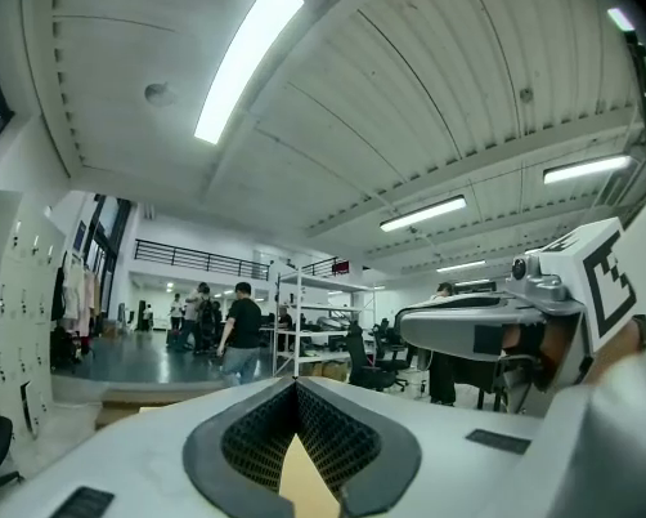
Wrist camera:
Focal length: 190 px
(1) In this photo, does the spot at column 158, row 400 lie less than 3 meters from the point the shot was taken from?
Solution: Yes.
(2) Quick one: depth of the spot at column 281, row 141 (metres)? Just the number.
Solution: 1.75
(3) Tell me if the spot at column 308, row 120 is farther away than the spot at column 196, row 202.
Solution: No.
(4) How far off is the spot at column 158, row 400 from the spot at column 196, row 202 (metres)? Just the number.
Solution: 2.47
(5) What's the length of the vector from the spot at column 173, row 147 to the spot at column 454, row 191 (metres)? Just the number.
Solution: 3.36
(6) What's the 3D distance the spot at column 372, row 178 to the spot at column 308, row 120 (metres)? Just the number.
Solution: 1.06
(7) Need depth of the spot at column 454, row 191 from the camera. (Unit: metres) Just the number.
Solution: 2.39
